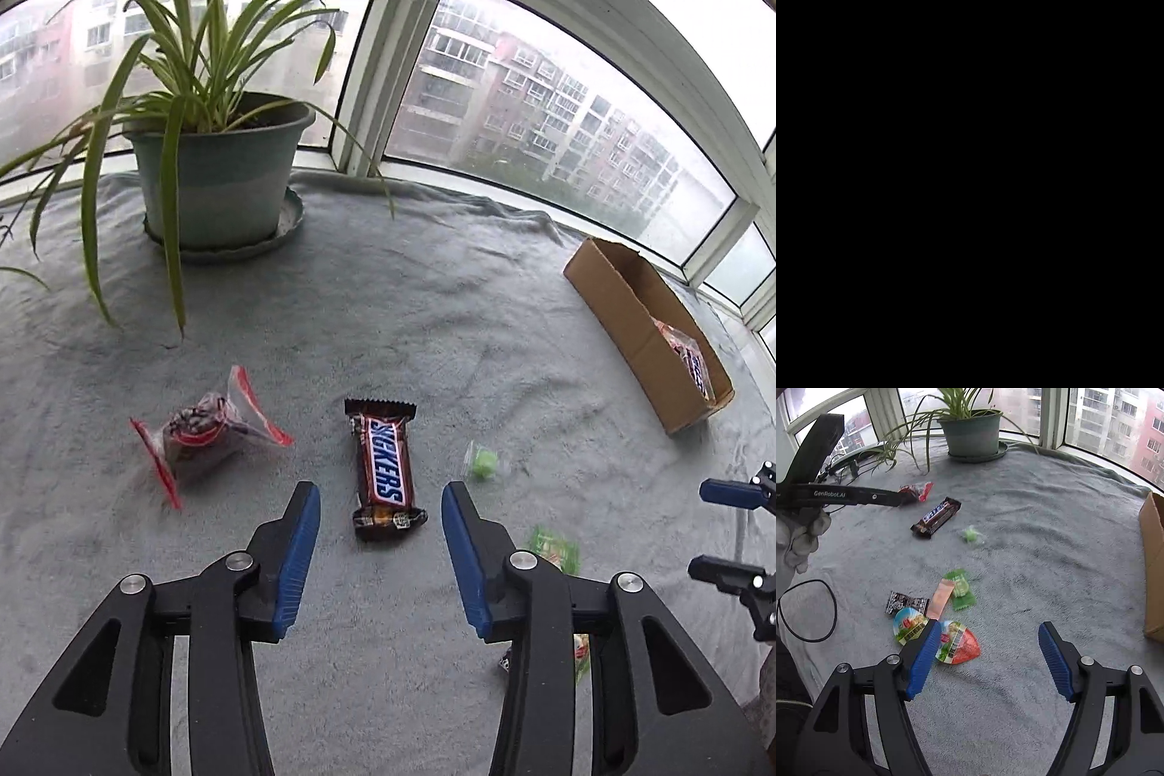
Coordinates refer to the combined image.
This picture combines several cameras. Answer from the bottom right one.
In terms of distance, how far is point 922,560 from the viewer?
0.236 meters

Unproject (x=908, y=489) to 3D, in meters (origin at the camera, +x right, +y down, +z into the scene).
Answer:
(-0.110, -0.160, 0.281)

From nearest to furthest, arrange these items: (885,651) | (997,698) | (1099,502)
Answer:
(997,698) < (885,651) < (1099,502)

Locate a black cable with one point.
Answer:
(833, 611)

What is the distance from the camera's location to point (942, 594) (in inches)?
7.96

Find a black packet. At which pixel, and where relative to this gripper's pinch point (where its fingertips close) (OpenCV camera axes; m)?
[907, 604], offset (-0.085, -0.009, 0.071)

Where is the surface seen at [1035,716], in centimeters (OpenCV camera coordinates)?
(5.6, 12.6, 13.0)

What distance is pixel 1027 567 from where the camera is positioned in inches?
8.15

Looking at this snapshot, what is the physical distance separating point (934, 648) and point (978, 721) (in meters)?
0.103

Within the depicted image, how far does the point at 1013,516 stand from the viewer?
9.87 inches

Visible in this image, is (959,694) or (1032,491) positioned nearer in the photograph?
(959,694)

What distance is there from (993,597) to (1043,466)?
0.320 metres

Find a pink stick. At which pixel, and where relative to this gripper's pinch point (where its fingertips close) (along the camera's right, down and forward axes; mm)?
(942, 598), offset (-45, -15, 70)

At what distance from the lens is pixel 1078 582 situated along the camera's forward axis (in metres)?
0.186

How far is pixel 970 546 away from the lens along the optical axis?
23.5 cm

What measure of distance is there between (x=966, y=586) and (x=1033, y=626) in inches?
3.30

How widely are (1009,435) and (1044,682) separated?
578mm

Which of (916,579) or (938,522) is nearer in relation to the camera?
(916,579)

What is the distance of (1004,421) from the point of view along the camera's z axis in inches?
15.01

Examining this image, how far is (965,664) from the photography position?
0.543ft
